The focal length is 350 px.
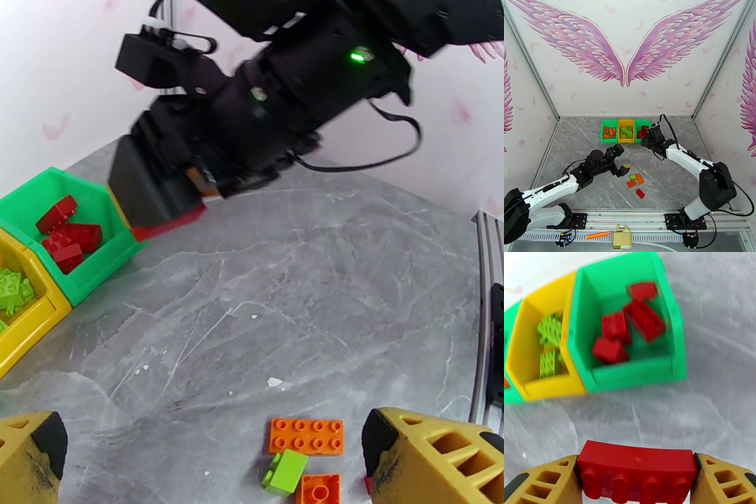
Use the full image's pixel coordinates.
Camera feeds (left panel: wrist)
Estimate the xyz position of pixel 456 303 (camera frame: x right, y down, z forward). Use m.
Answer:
(0.268, 0.064, 0.385)

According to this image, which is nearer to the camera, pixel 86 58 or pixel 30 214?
pixel 30 214

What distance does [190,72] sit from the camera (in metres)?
0.192

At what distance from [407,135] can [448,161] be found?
0.093 meters

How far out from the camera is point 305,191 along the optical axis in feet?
1.746

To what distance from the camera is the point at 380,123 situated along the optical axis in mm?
583

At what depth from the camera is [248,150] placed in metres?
0.183

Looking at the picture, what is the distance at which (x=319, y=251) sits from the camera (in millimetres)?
433

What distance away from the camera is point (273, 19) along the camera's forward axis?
133 mm

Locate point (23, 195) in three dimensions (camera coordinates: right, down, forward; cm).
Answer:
(-29.2, -7.7, 37.0)

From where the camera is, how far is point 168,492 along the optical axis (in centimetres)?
21.7

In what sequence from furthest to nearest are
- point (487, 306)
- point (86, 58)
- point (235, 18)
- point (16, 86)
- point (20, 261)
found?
point (86, 58), point (16, 86), point (487, 306), point (20, 261), point (235, 18)

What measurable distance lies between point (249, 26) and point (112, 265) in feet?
0.926

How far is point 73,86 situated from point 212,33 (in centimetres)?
30.9

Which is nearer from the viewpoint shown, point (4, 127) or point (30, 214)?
point (30, 214)

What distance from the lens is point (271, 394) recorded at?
0.957 feet

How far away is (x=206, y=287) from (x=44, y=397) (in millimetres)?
208

